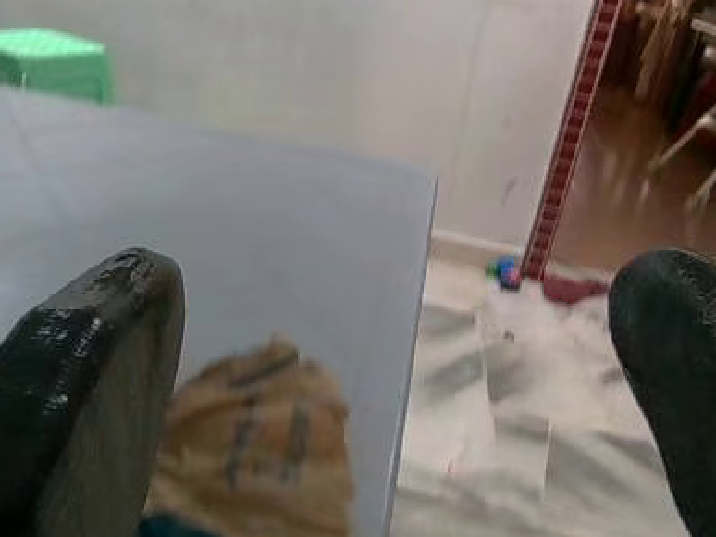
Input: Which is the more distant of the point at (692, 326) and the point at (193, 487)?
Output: point at (193, 487)
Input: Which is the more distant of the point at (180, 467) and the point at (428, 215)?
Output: point at (428, 215)
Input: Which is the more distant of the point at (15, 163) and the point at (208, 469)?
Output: point at (15, 163)
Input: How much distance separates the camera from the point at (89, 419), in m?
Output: 0.066
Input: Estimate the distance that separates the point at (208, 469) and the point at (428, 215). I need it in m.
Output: 0.395
